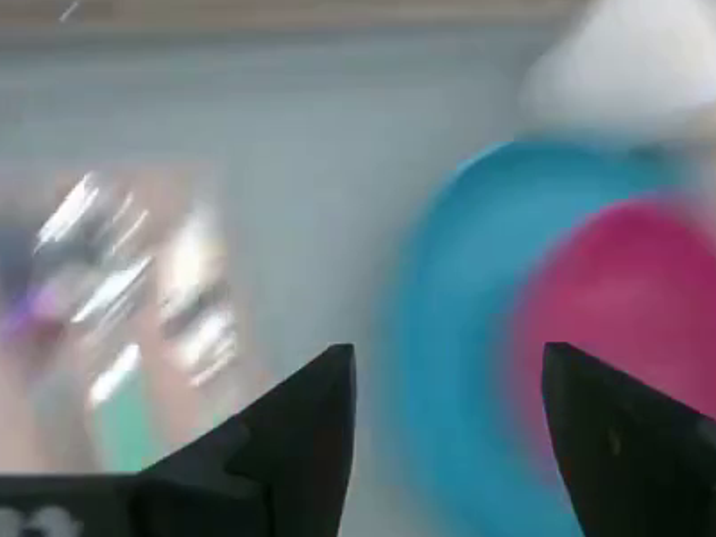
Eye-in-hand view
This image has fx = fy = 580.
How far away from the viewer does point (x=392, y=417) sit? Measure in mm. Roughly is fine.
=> 286
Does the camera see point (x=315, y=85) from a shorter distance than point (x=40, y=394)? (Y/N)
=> N
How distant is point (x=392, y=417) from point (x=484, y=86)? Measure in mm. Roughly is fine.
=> 208
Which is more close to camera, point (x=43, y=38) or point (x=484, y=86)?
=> point (x=43, y=38)
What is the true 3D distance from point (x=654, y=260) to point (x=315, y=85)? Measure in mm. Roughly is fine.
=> 205
